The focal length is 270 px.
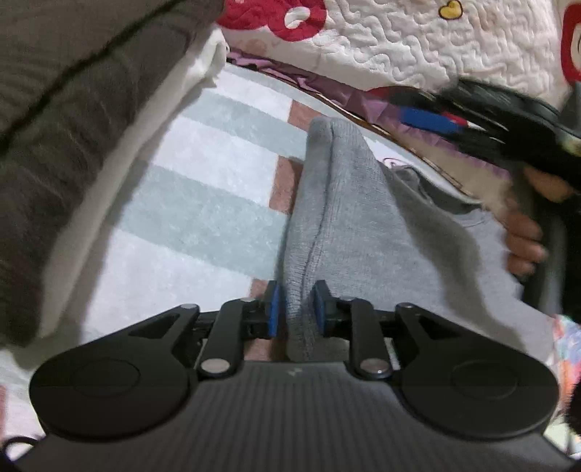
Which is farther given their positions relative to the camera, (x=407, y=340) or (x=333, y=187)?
(x=333, y=187)

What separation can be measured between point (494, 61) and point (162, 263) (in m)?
0.56

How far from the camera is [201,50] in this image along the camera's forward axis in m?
0.24

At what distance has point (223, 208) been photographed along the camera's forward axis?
21.5 centimetres

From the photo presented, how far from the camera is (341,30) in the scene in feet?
1.08

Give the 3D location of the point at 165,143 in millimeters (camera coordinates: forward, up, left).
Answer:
(221, 73, 114)

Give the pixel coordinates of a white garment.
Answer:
(120, 174)

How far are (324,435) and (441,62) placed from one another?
0.47 meters

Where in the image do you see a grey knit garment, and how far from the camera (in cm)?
(349, 203), 19.1 cm

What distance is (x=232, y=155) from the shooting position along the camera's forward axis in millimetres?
251

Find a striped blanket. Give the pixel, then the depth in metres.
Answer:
(203, 182), 0.219 metres

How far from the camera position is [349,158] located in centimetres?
21.0

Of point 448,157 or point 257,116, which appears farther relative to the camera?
point 448,157

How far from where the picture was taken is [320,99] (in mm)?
410

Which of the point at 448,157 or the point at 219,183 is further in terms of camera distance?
the point at 448,157

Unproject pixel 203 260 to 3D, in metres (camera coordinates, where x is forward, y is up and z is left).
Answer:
(0.184, -0.025, 0.062)

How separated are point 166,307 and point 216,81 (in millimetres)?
283

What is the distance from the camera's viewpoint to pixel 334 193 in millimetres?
186

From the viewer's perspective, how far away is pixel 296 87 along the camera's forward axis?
39.3 cm

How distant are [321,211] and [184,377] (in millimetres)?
141
